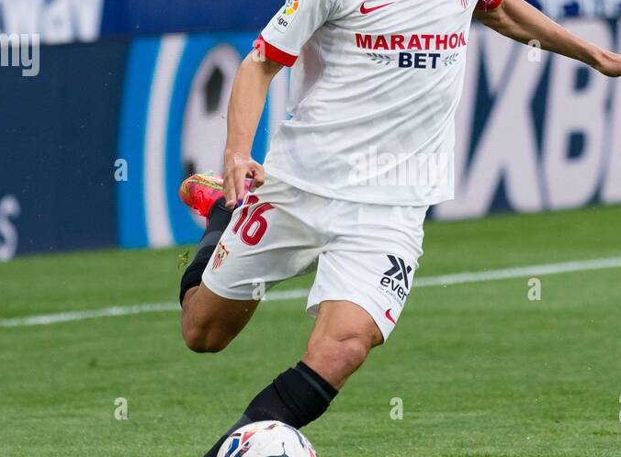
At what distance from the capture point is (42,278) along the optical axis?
12283 mm

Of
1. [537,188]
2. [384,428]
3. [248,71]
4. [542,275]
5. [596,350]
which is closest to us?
[248,71]

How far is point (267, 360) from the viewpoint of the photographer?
9770mm

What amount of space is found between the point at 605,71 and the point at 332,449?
167 cm

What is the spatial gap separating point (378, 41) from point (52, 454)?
2072 mm

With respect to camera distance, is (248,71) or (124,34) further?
(124,34)

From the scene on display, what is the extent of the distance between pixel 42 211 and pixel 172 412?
4592mm

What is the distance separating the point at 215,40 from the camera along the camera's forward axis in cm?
1369

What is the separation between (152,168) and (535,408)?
17.6 ft

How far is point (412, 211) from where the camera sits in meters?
6.50

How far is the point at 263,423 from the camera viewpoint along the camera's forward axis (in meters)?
6.19

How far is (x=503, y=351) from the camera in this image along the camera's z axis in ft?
32.5

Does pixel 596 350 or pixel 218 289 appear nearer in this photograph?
pixel 218 289

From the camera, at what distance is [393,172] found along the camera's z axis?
647 cm

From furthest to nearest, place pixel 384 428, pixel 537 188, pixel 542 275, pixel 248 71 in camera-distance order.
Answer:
pixel 537 188
pixel 542 275
pixel 384 428
pixel 248 71

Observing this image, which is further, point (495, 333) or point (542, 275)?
point (542, 275)

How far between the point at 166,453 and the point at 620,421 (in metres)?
1.72

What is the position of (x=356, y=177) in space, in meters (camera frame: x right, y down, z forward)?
(0.14, -0.15, 6.46)

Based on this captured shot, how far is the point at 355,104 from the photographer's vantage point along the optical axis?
6.43m

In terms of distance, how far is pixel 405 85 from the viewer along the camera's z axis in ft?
21.1

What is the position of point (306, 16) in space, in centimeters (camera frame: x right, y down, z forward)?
(-1, -61, 624)

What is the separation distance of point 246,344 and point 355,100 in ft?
12.9

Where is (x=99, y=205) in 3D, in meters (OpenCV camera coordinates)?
(-1.27, -0.14, 13.19)
